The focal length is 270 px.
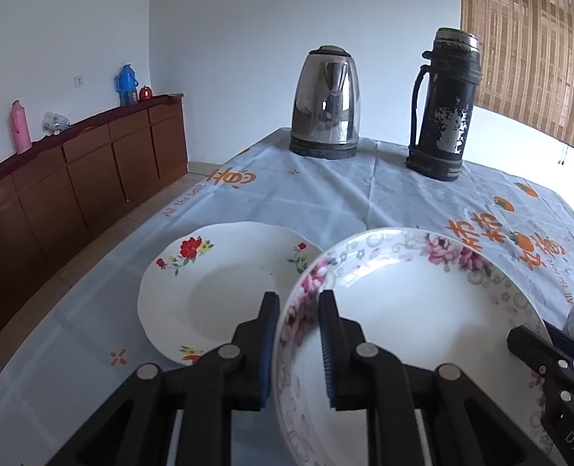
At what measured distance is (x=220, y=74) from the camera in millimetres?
1856

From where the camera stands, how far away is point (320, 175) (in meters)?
0.482

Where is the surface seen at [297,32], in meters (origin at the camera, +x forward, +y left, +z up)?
(1.488, -0.054, 1.383)

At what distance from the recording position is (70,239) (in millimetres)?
1405

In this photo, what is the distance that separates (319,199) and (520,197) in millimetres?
523

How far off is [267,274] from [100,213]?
1905 millimetres

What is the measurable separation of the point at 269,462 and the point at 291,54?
2.029 m

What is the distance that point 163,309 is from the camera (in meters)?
0.213

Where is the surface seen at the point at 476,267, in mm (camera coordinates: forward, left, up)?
(150, -128, -24)

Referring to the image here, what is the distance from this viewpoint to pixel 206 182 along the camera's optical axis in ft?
1.483

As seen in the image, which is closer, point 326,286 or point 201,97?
point 326,286

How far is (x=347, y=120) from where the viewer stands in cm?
54.1

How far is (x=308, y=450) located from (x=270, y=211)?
0.321 m

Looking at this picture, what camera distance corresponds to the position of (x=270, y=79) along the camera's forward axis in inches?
69.17

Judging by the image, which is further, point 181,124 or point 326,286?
point 181,124

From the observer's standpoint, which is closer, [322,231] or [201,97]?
[322,231]

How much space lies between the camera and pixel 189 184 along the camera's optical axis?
90.26 inches

